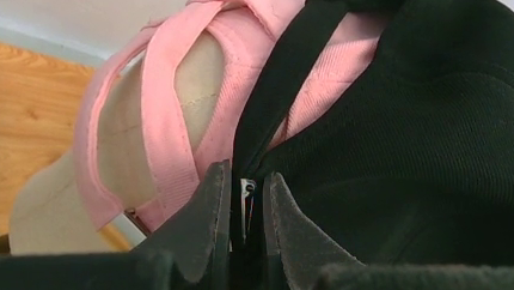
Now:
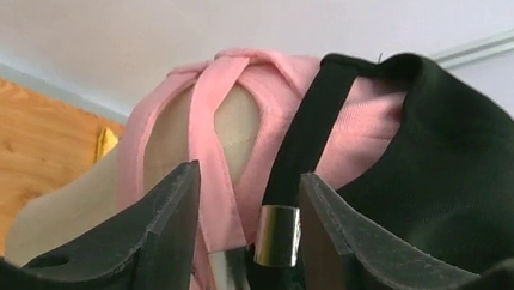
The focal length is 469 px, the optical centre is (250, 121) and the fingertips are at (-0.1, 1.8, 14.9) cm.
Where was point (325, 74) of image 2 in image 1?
[307, 13]
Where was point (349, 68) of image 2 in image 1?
[336, 4]
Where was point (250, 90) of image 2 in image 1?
[218, 38]
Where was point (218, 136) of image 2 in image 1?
[177, 93]
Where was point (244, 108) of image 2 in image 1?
[211, 59]
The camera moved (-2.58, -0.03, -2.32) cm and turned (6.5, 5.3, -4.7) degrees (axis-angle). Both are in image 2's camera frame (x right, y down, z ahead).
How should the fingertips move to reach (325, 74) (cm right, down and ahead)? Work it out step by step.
Match in image 1: (307, 13)
Lens distortion: small
Corrected for the turn = (307, 13) rotated by (-6.5, -5.3, 4.7) degrees = (269, 72)
Disparity in x = 269 - 325 = -56 px
Pixels from centre = 269 - 250 = 19 px
Depth = (focal length × move right - pixels from centre × move ahead) / disparity = (469 × (-2.58) - 19 × (-2.32)) / (-56) = (-1210.02 - (-44.08)) / (-56) = -1165.94 / (-56) = 20.8 cm
Right of the camera = (x - centre x) × depth / focal length = (325 - 250) × 20.8 / 469 = 3.3 cm
Down from the camera = (y - centre y) × depth / focal length = (74 - 121) × 20.8 / 469 = -2.1 cm
From the fingertips = (right, down, depth) - fingertips = (3.3, -2.1, 20.8) - (-0.1, 1.8, 14.9) = (3.4, -3.9, 5.9) cm
Between the fingers? no
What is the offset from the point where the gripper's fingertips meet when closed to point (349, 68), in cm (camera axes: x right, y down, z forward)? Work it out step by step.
Match in image 1: (336, 4)
Lens distortion: small
Corrected for the turn = (336, 4) rotated by (-6.5, -5.3, 4.7) degrees = (297, 66)
Disparity in x = 297 - 349 = -52 px
Pixels from centre = 297 - 250 = 47 px
Depth = (focal length × move right - pixels from centre × move ahead) / disparity = (469 × (-2.58) - 47 × (-2.32)) / (-52) = (-1210.02 - (-109.04)) / (-52) = -1100.98 / (-52) = 21.2 cm
Right of the camera = (x - centre x) × depth / focal length = (349 - 250) × 21.2 / 469 = 4.5 cm
Down from the camera = (y - centre y) × depth / focal length = (68 - 121) × 21.2 / 469 = -2.4 cm
From the fingertips = (right, down, depth) - fingertips = (4.5, -2.4, 21.2) - (-0.1, 1.8, 14.9) = (4.6, -4.2, 6.3) cm
Between the fingers? no
